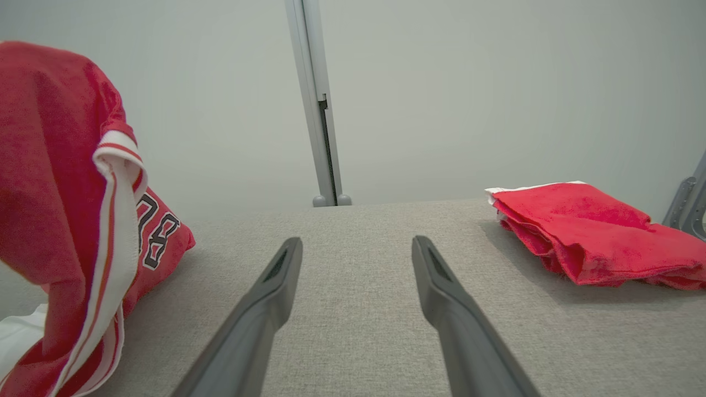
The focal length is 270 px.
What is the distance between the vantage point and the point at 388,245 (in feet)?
1.03

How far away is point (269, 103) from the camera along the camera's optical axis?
0.66 m

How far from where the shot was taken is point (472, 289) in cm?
24.3

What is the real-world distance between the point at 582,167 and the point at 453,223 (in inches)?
22.87

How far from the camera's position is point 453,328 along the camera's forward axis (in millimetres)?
70

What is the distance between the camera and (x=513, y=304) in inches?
8.84

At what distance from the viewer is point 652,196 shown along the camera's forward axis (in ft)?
2.29

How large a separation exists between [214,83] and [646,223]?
81.3 centimetres

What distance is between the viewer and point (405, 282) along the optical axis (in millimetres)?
256

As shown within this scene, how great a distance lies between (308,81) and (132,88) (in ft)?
1.47

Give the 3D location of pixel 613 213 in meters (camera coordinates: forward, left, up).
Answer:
(0.272, -0.268, 0.007)

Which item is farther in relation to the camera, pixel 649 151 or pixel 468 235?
pixel 649 151

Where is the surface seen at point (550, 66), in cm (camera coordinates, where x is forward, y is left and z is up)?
(57.6, -42.9, 33.5)

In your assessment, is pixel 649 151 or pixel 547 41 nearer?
pixel 547 41

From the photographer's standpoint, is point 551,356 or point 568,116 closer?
point 551,356

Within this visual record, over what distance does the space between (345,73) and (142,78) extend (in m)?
0.50

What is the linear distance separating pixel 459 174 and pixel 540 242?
0.51 metres

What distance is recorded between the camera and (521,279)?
24.9 cm

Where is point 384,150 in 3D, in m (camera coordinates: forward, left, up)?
(0.698, -0.079, 0.181)

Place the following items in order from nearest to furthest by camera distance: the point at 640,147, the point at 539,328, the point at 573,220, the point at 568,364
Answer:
the point at 568,364 → the point at 539,328 → the point at 573,220 → the point at 640,147

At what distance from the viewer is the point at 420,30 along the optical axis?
0.56 meters

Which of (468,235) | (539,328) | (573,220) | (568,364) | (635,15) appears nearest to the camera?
(568,364)

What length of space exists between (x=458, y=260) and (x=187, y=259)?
30.8cm
